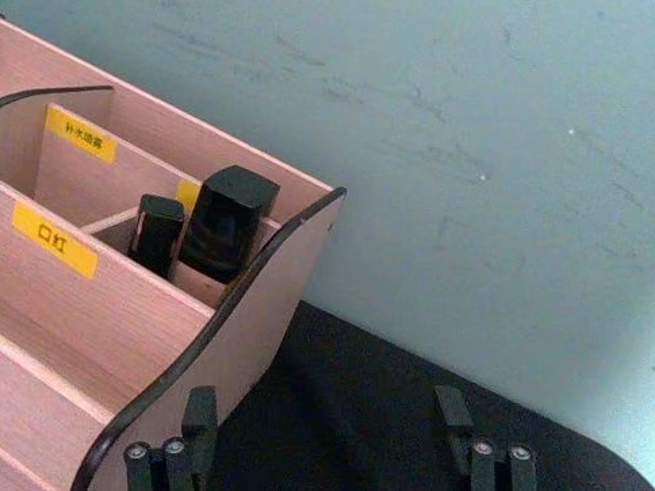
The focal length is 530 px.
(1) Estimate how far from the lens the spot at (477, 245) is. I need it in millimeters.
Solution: Depth: 404 mm.
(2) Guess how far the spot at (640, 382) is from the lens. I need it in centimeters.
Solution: It's 41.4 cm away.
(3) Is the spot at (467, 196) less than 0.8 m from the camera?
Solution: yes
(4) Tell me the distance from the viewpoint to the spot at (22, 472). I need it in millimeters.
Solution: The spot at (22, 472) sits about 194 mm away.
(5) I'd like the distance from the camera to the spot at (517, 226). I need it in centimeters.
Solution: Maybe 39.2 cm.
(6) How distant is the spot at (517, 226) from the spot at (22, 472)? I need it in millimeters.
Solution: Estimated: 335 mm.
